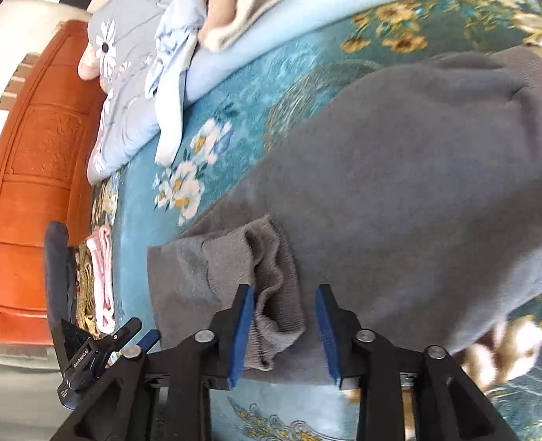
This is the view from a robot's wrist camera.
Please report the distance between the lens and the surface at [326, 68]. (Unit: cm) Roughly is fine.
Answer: Around 20 centimetres.
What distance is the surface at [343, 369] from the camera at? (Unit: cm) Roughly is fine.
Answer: I'd estimate 6 centimetres.
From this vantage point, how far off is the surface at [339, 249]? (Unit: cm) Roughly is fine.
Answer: Around 15 centimetres.
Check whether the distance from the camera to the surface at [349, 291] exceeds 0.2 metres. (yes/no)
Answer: no
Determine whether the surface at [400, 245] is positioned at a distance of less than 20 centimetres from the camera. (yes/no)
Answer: yes
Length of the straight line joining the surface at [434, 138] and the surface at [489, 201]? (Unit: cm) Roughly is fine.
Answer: It comes to 5 centimetres.
